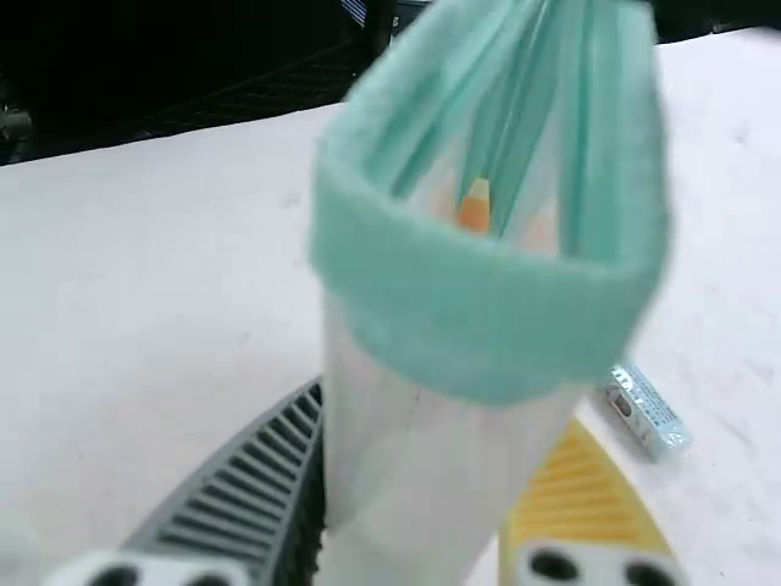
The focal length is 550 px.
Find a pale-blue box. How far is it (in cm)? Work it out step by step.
Pixel: (644, 412)
Endpoints: (626, 425), (661, 398)
Span in the image = sqrt((661 - 626)^2 + (425 - 398)^2) = 44 px
Actual span: about 2.0 cm
Depth = focal length * actual span / span in the image = 550 * 2.0 / 44 = 25.0 cm
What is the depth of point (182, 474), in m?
0.238
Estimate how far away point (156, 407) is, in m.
0.261
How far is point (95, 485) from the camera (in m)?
0.236
